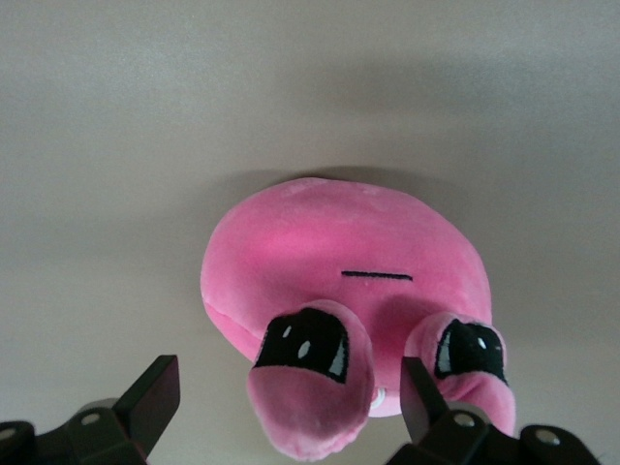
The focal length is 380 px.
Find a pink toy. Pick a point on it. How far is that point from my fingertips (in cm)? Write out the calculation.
Where the fingertips would meet: at (289, 378), depth ~ 16.4 cm
Pink toy: at (332, 280), depth ~ 18.5 cm
Ahead = object depth - fingertip depth = 18.5 - 16.4 = 2.1 cm
Right of the fingertips ~ 2.0 cm
Down from the fingertips ~ -4.1 cm
Distance = sqrt(ahead**2 + right**2 + down**2) = sqrt(2.1**2 + 2.0**2 + (-4.1)**2) = 5.0 cm
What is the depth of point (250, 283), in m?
0.198
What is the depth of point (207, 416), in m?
0.392
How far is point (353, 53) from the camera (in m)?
0.259
